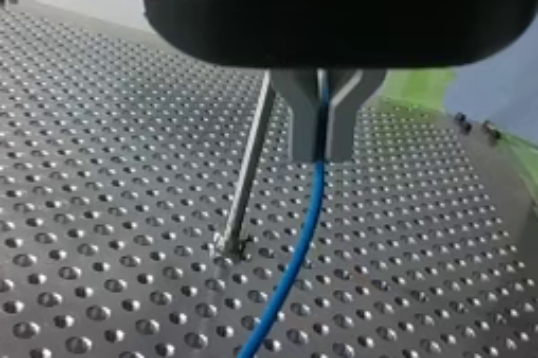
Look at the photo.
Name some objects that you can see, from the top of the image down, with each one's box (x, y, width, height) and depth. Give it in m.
green tape: [381, 68, 74, 42]; 0.718 m
metal post: [216, 72, 59, 182]; 0.322 m

